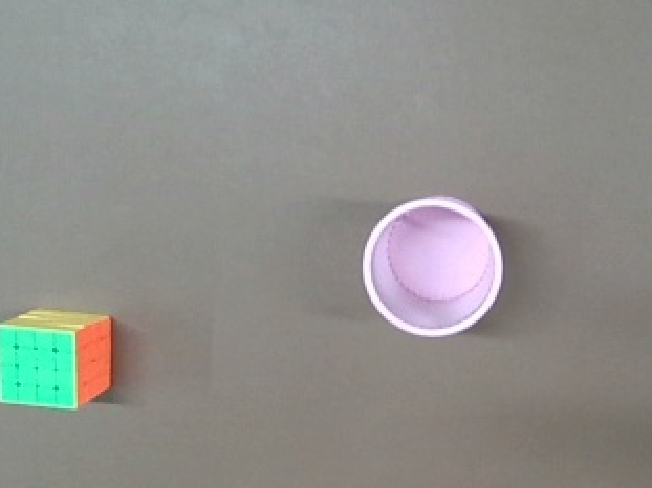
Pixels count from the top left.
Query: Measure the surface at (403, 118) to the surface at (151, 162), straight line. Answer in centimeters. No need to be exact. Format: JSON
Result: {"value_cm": 19}
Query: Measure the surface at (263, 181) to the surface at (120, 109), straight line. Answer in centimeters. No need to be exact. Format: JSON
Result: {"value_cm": 12}
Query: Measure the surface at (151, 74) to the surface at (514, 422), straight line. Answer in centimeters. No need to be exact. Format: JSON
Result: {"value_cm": 38}
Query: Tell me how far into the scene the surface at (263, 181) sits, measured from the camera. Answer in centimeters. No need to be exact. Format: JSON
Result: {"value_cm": 64}
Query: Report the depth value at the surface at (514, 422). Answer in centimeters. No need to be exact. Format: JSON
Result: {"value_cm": 62}
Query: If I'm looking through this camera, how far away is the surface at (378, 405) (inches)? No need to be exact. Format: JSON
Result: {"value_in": 25}
